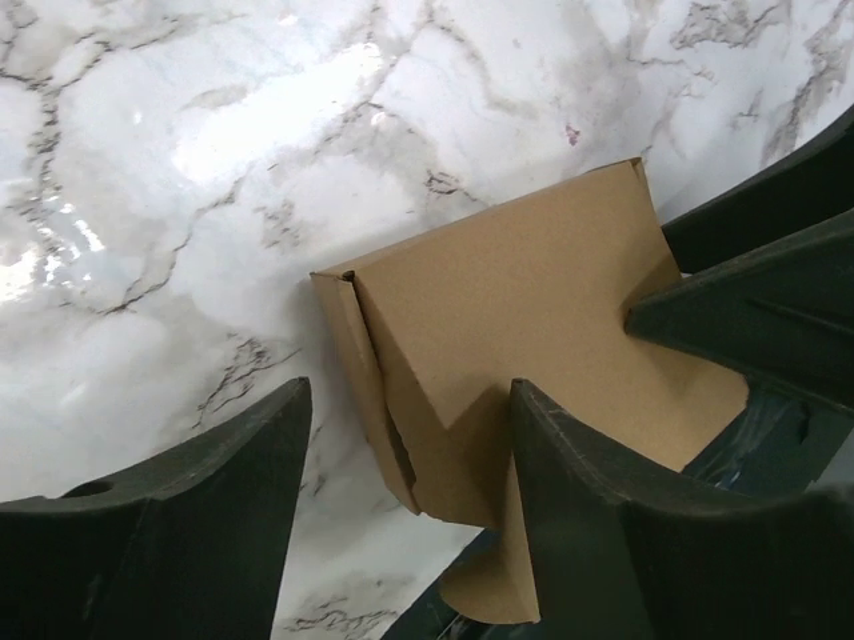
Along the gripper's pointing direction, the cardboard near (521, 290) lies ahead of the fingertips by 1.3 inches.
The side offset from the fingertips to the cardboard works out to 1.4 inches right.
